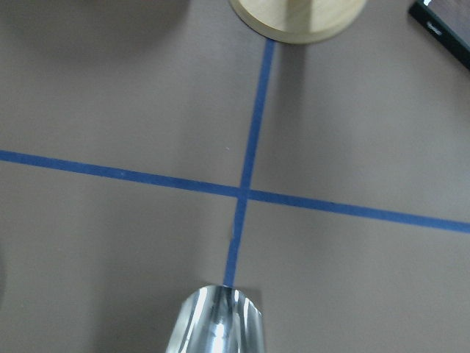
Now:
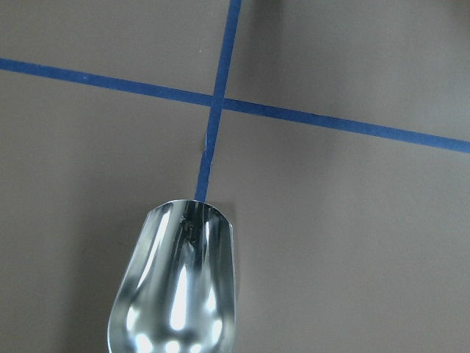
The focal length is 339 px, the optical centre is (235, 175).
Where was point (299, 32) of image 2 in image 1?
[316, 129]
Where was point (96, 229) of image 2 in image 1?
[132, 315]
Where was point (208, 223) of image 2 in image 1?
[237, 309]
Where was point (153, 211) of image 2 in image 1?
[187, 299]
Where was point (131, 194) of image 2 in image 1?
[164, 281]
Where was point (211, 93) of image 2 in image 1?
[238, 185]
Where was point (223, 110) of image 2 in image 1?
[249, 200]
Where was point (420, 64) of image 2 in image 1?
[428, 155]
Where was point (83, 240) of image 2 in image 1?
[119, 326]
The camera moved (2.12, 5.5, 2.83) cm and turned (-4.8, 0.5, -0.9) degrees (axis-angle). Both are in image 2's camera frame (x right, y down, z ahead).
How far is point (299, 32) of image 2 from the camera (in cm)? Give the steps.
Same point in image 1: (316, 129)
Lens distortion: small
Corrected for the turn = (316, 129) rotated by (4.8, -0.5, 0.9) degrees = (315, 101)
Shift in y = 101 − 32 = 69 px
Pixels from centre = 101 − 175 = -74 px
Depth = (focal length × move down − pixels from centre × move ahead) / shift = (339 × 5.5 − (-74) × 2.83) / 69 = (1864.5 − (-209.42)) / 69 = 2073.92 / 69 = 30.1 cm
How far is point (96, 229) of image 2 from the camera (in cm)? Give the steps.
Same point in image 1: (132, 315)
Lens distortion: small
Corrected for the turn = (132, 315) rotated by (4.8, -0.5, 0.9) degrees = (130, 282)
Shift in y = 282 − 229 = 53 px
Pixels from centre = 282 − 175 = 107 px
Depth = (focal length × move down − pixels from centre × move ahead) / shift = (339 × 5.5 − 107 × 2.83) / 53 = (1864.5 − 302.81) / 53 = 1561.69 / 53 = 29.5 cm
